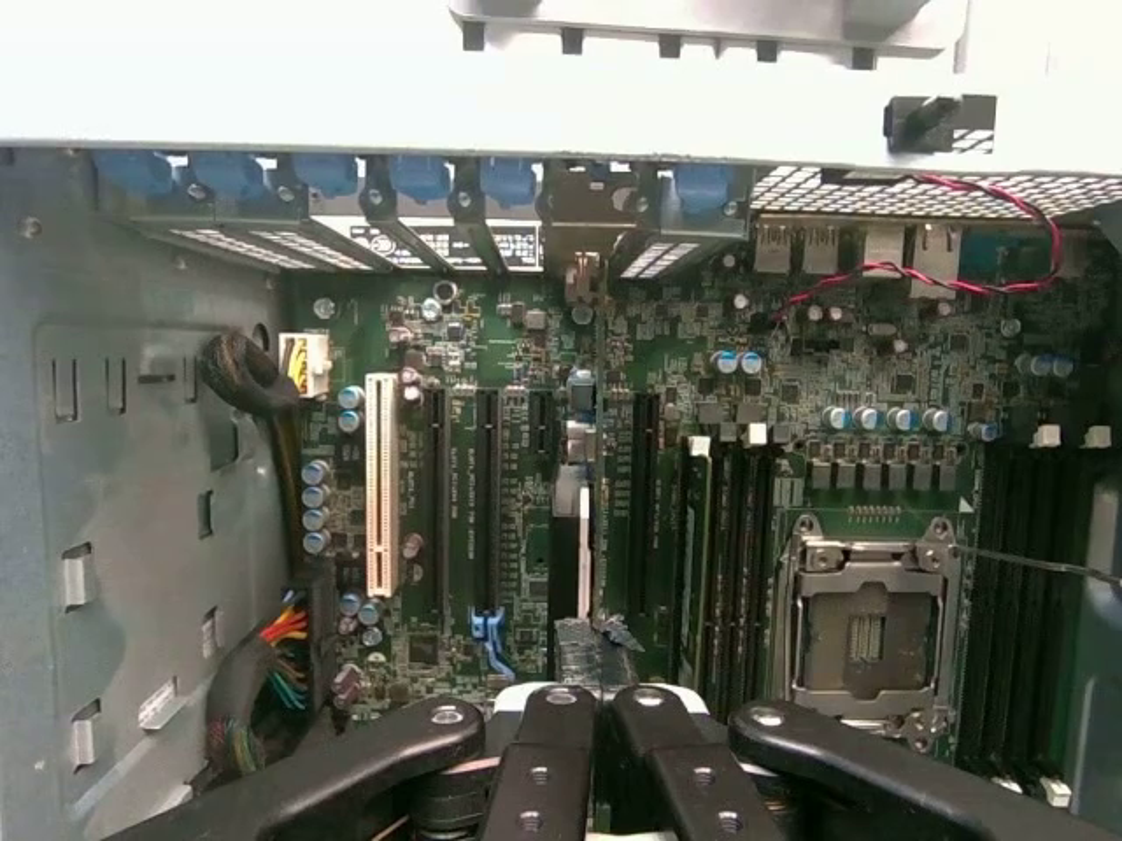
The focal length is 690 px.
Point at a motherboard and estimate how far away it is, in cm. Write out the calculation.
Location: (703, 465)
Opposite edges: (306, 464), (1006, 497)
Size in pixels = sqrt((1006 - 306)^2 + (497 - 464)^2) = 701 px
Real size ≈ 28.1 cm
Depth = focal length * real size / size in pixels = 690 * 28.1 / 701 = 27.7 cm
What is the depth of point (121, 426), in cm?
17.1
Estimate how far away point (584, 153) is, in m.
0.117
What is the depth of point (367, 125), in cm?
11.5
